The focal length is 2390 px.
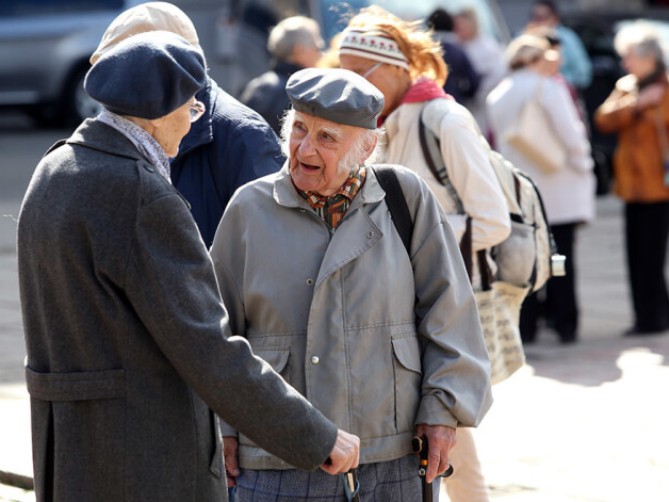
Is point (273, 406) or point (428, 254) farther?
point (428, 254)

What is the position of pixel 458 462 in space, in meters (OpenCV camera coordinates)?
(0.44, 0.74, 8.37)

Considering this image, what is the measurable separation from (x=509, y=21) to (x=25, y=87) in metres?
10.0

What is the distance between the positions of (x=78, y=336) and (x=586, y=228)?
21004mm

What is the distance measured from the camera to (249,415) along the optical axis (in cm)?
511

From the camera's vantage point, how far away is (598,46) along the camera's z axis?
93.3 feet

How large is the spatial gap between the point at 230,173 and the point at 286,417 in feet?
7.72

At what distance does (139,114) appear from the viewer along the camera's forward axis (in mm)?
5050

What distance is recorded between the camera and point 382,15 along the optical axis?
8625 mm

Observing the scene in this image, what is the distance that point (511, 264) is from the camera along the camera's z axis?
8.74 meters

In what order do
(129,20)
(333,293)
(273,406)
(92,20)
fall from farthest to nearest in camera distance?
1. (92,20)
2. (129,20)
3. (333,293)
4. (273,406)

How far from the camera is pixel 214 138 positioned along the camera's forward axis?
7.42 m

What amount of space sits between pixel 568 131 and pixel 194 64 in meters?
10.6

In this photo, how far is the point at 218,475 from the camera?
211 inches

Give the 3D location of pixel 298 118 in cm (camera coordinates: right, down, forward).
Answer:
(-10, -36, 642)

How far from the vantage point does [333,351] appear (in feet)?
20.1

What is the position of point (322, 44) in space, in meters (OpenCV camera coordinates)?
(-0.09, -1.45, 16.75)

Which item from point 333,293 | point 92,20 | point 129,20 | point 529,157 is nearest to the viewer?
point 333,293

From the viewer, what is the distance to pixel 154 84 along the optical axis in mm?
5034

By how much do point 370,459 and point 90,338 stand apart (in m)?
1.40

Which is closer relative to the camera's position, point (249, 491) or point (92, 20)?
point (249, 491)

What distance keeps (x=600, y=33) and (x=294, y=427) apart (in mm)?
23662

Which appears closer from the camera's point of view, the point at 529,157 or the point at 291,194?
the point at 291,194
